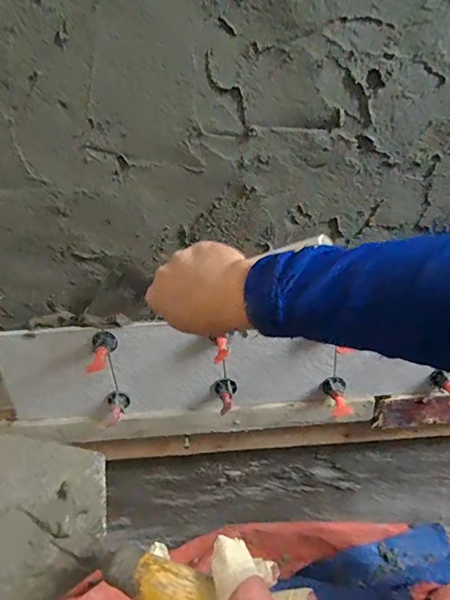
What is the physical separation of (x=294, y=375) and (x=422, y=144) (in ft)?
1.08

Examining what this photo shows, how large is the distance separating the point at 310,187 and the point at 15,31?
1.090 ft

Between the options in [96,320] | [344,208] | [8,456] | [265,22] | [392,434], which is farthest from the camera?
[392,434]

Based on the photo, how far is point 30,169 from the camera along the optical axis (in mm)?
496

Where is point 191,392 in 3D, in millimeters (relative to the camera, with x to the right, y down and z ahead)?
(-47, 129, 643)

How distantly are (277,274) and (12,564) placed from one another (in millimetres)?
258

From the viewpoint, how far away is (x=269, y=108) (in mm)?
474

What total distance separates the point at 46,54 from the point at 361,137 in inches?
12.90

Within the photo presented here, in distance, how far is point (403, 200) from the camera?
52.8 cm

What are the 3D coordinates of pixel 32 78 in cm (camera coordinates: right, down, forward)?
(-19.0, -21.9, 45.2)

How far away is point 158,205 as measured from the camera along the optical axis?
1.712 feet

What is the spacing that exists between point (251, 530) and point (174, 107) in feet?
2.35

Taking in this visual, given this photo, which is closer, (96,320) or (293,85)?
(293,85)

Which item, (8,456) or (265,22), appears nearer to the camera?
(8,456)

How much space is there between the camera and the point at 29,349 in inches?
23.68

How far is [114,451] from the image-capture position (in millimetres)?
709

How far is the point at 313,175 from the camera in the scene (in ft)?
1.68

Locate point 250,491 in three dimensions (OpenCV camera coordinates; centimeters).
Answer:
(4.4, 33.9, 81.1)

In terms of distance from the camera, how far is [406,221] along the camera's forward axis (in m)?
0.54

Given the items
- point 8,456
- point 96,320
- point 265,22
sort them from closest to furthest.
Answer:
point 8,456
point 265,22
point 96,320

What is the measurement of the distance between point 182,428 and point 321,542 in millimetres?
399

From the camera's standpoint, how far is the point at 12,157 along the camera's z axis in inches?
19.21

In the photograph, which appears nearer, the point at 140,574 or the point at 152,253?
the point at 140,574
